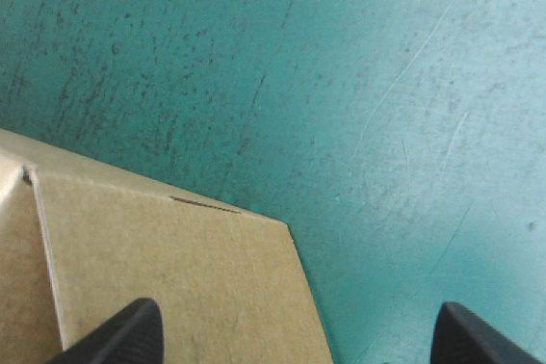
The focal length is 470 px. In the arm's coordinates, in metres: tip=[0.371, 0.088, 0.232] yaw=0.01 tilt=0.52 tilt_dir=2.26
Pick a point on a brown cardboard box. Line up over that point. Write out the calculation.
Brown cardboard box: at (86, 236)
Going straight down, the gripper lands at: (385, 278)
Error right in the picture ≈ -0.049 m
Error up in the picture ≈ 0.023 m
Picture right, in the arm's axes = (cos(yaw), sin(yaw)) = (cos(0.01), sin(0.01)) = (1.000, 0.010)
Picture up, in the arm's axes = (-sin(yaw), cos(yaw)) = (-0.010, 1.000)
Move = error right * picture right + error up * picture up = -0.049 * (1.000, 0.010) + 0.023 * (-0.010, 1.000) = (-0.049, 0.023) m
Target = tip + move = (0.371, 0.088) + (-0.049, 0.023) = (0.322, 0.111) m
Distance to move = sqrt((-0.049)^2 + 0.023^2) = 0.054 m
Already lined up (within 0.02 m)? 0.054 >= 0.02, so no
